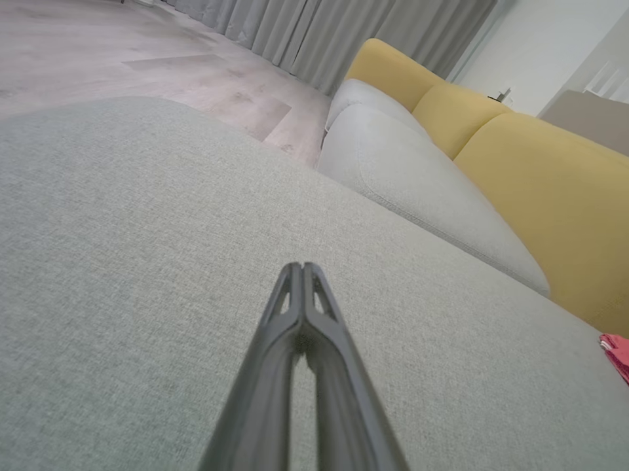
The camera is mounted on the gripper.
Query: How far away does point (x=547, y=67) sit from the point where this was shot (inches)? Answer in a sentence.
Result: In this image, the depth of point (x=547, y=67) is roughly 71.5 inches.
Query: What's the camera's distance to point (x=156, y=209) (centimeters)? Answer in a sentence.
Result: The range from the camera to point (x=156, y=209) is 22.5 centimeters.
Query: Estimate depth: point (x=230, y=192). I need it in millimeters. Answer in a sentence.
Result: In this image, the depth of point (x=230, y=192) is roughly 288 millimeters.
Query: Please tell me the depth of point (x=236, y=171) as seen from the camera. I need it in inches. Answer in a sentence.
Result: The depth of point (x=236, y=171) is 12.9 inches.
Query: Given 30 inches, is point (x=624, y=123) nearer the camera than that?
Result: no
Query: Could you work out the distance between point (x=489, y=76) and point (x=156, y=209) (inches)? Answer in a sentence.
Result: The real-world distance between point (x=489, y=76) and point (x=156, y=209) is approximately 111.9 inches.
